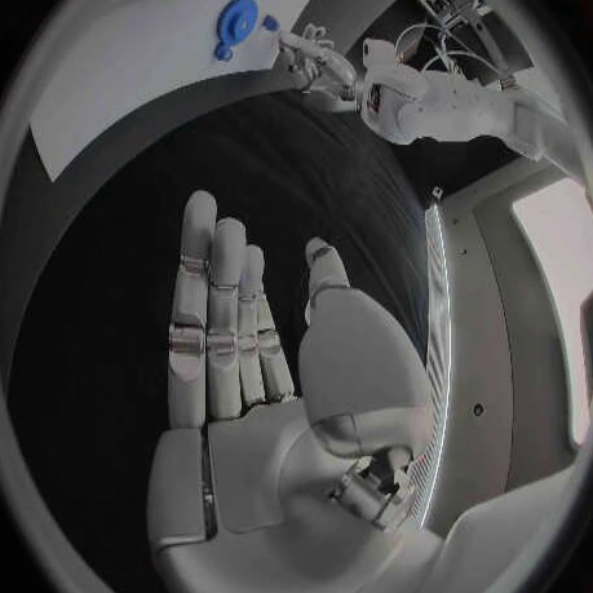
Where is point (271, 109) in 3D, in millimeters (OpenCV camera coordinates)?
(-138, -852, 765)

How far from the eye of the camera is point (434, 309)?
1.405m

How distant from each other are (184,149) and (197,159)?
0.061 meters

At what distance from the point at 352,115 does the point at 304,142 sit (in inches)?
36.76

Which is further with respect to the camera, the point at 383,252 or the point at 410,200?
the point at 410,200

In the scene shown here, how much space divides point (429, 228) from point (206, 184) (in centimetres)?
255.3

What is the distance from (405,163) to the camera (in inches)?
70.19

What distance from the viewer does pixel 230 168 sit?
594 mm

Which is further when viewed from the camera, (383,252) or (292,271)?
(383,252)

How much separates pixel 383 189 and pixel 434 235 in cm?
114.4

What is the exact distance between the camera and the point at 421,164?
5.463 feet

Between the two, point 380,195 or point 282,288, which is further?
point 380,195

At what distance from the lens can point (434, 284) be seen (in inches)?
59.62

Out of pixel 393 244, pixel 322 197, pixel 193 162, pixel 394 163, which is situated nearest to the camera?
pixel 193 162

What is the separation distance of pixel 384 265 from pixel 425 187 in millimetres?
1790

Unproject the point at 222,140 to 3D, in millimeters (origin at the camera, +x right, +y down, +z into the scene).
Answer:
(-311, -532, 587)

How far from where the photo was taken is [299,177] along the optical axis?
2.576ft

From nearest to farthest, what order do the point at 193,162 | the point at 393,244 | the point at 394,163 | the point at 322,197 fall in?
the point at 193,162, the point at 322,197, the point at 393,244, the point at 394,163

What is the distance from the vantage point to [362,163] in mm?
1173

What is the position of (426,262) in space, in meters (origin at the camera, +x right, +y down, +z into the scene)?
(1.491, -0.311, 1.652)

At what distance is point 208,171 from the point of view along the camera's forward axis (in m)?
0.539

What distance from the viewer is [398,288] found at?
1.146 m

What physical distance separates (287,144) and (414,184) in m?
2.134
